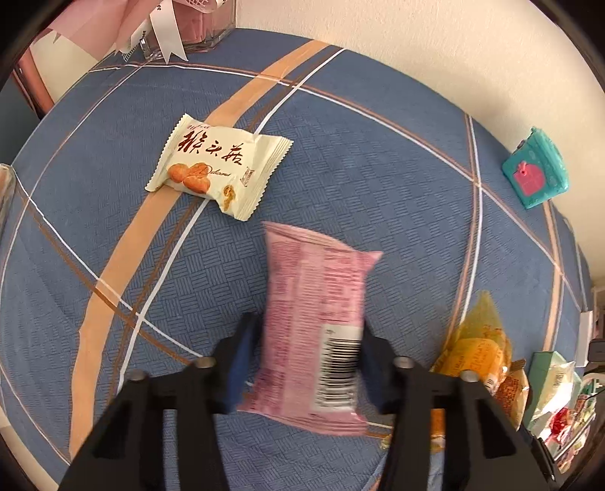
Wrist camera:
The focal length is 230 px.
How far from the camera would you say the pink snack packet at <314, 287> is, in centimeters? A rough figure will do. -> 10 centimeters
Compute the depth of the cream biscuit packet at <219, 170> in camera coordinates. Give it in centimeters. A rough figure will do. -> 13 centimeters
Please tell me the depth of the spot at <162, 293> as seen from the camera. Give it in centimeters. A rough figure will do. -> 12 centimeters
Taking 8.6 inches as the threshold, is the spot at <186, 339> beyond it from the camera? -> No
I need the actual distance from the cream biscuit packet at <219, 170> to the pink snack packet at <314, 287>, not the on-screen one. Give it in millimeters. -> 88 millimeters
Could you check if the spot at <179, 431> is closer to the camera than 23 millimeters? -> No
